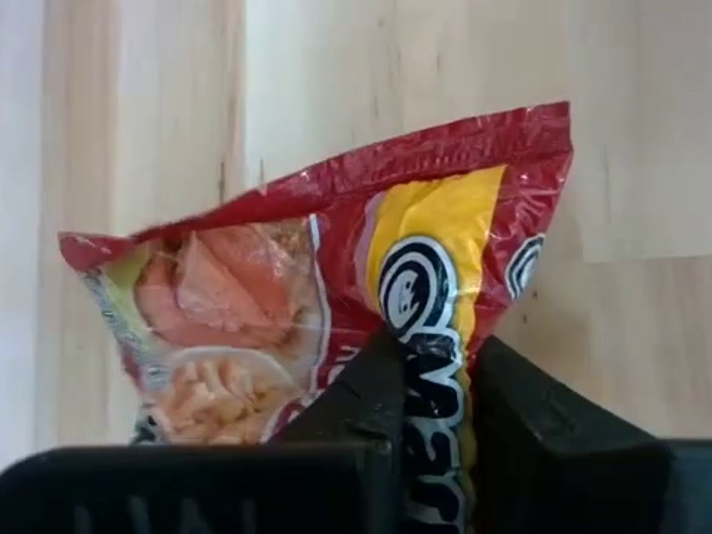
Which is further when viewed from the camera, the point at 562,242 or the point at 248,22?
the point at 248,22

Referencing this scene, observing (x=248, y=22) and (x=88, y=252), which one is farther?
(x=248, y=22)

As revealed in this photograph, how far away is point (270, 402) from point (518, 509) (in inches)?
2.24

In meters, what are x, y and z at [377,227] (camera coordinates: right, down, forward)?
(0.004, -0.008, 0.097)

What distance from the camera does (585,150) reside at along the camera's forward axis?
0.392 feet

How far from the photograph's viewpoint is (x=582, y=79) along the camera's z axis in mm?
121

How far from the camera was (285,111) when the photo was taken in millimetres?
144

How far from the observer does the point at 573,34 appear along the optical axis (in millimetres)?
123

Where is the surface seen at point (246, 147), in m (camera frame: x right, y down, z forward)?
(-0.032, -0.035, 0.146)

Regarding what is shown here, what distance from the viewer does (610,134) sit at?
0.387 ft

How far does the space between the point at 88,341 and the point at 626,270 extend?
0.154 m

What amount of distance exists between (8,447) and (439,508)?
0.475ft

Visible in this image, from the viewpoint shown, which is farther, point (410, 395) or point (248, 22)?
point (248, 22)

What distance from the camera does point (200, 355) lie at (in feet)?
0.360

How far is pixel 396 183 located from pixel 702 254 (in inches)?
3.01

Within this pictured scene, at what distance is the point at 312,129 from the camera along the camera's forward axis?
14.1cm

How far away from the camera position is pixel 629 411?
11.0 cm

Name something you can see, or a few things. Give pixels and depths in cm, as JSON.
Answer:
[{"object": "orange-red Maruchan noodle packet", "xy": [353, 254], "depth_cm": 10.0}]
